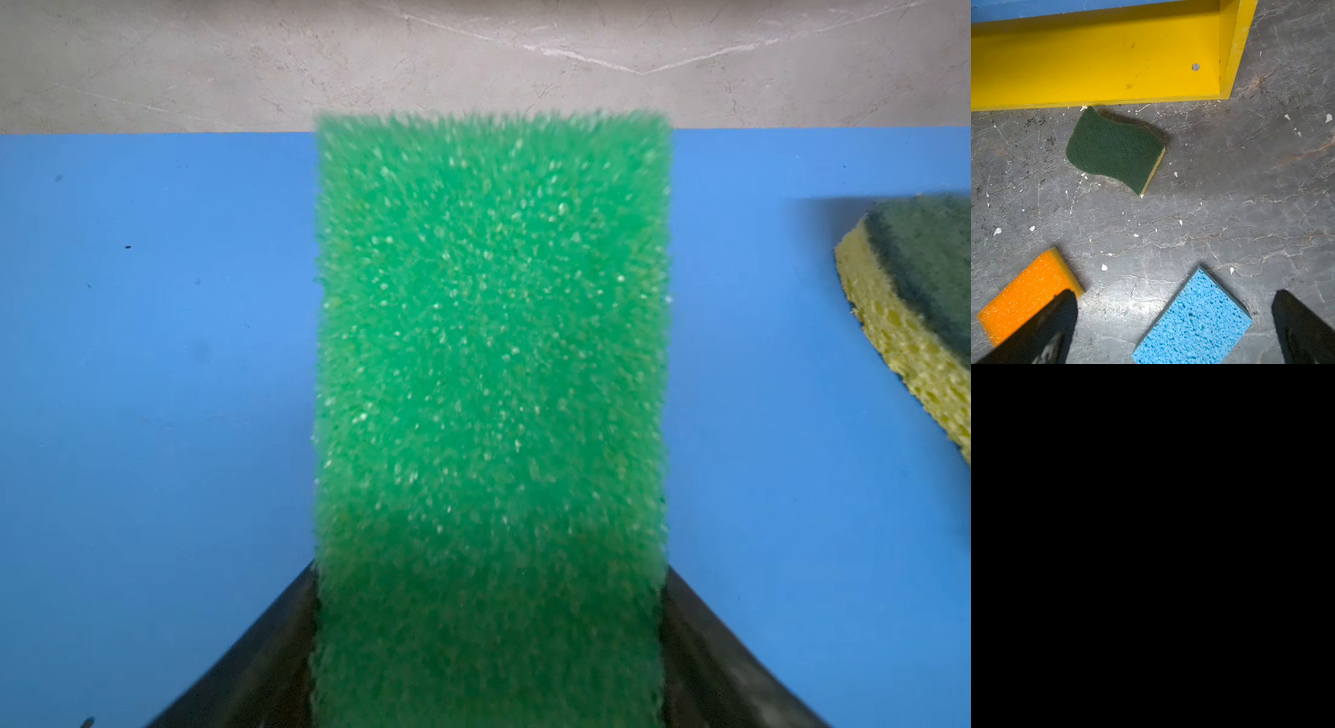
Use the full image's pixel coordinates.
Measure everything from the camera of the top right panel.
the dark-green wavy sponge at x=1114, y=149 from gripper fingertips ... 0.190 meters
